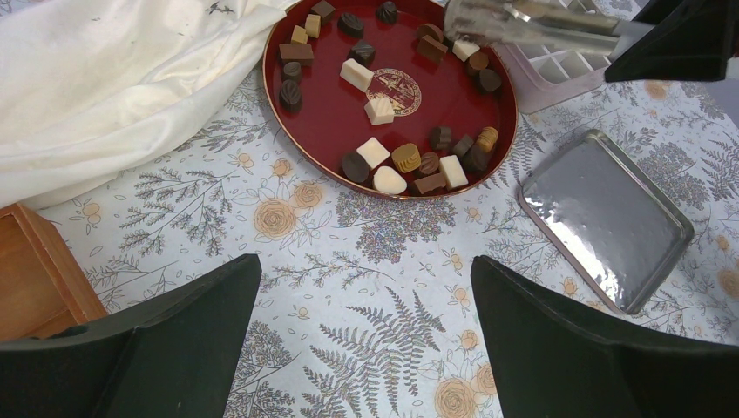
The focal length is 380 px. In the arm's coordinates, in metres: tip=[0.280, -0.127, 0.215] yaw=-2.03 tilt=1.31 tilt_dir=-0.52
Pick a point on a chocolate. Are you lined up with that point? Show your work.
Chocolate: at (349, 23)
Where the gripper would land if lowered straight down: (317, 327)
Gap right in the picture ≈ 0.015 m
Gap up in the picture ≈ 0.355 m
Picture right, in the arm's axes = (cos(yaw), sin(yaw)) = (cos(-2.03), sin(-2.03)) = (-0.443, -0.896)
Picture up, in the arm's axes = (-sin(yaw), cos(yaw)) = (0.896, -0.443)
Move = gap right * picture right + gap up * picture up = 0.015 * (-0.443, -0.896) + 0.355 * (0.896, -0.443) = (0.311, -0.171) m
Target = tip + move = (0.280, -0.127) + (0.311, -0.171) = (0.591, -0.298) m
Distance to move = sqrt(0.311^2 + (-0.171)^2) = 0.355 m
Lined up (within 0.02 m)? 0.355 >= 0.02, so no
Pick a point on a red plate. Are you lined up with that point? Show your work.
Red plate: at (432, 89)
Where the gripper would land if lowered straight down: (317, 327)
Gap right in the picture ≈ 0.124 m
Gap up in the picture ≈ 0.287 m
Picture right, in the arm's axes = (cos(yaw), sin(yaw)) = (cos(-2.03), sin(-2.03)) = (-0.443, -0.896)
Picture up, in the arm's axes = (-sin(yaw), cos(yaw)) = (0.896, -0.443)
Move = gap right * picture right + gap up * picture up = 0.124 * (-0.443, -0.896) + 0.287 * (0.896, -0.443) = (0.202, -0.238) m
Target = tip + move = (0.280, -0.127) + (0.202, -0.238) = (0.482, -0.365) m
Distance to move = sqrt(0.202^2 + (-0.238)^2) = 0.312 m
Lined up (within 0.02 m)? 0.312 >= 0.02, so no
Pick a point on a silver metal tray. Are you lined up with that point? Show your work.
Silver metal tray: at (620, 231)
Where the gripper would land if lowered straight down: (317, 327)
Gap right in the picture ≈ 0.357 m
Gap up in the picture ≈ 0.122 m
Picture right, in the arm's axes = (cos(yaw), sin(yaw)) = (cos(-2.03), sin(-2.03)) = (-0.443, -0.896)
Picture up, in the arm's axes = (-sin(yaw), cos(yaw)) = (0.896, -0.443)
Move = gap right * picture right + gap up * picture up = 0.357 * (-0.443, -0.896) + 0.122 * (0.896, -0.443) = (-0.049, -0.374) m
Target = tip + move = (0.280, -0.127) + (-0.049, -0.374) = (0.231, -0.501) m
Distance to move = sqrt((-0.049)^2 + (-0.374)^2) = 0.377 m
Lined up (within 0.02 m)? 0.377 >= 0.02, so no
